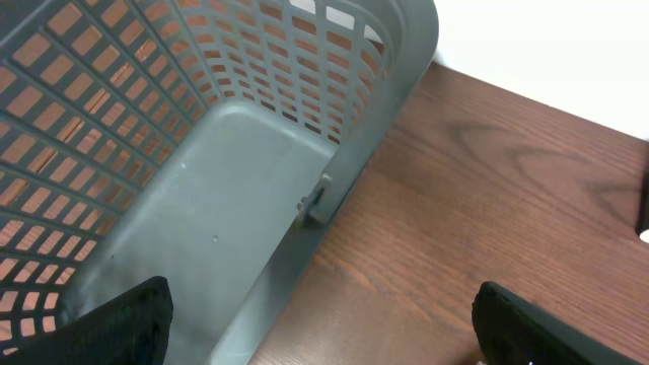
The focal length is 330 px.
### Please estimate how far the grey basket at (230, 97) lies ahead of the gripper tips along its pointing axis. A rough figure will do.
Approximately 39 cm

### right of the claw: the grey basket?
No

